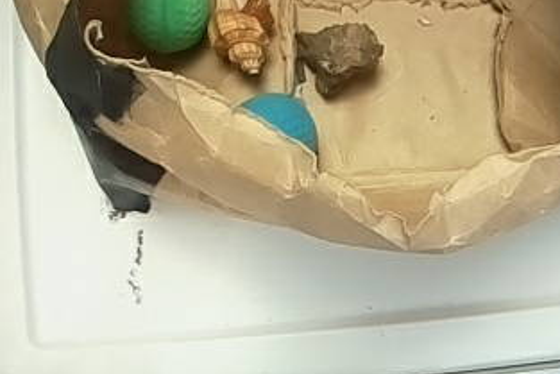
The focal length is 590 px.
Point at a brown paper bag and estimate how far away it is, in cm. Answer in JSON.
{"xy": [519, 83], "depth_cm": 29.4}
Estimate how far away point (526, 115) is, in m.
0.290
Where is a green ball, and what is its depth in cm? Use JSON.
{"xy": [169, 2], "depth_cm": 26.8}
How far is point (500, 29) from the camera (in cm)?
29.7
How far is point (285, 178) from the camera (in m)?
0.170
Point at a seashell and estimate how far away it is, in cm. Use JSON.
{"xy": [240, 27], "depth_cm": 26.9}
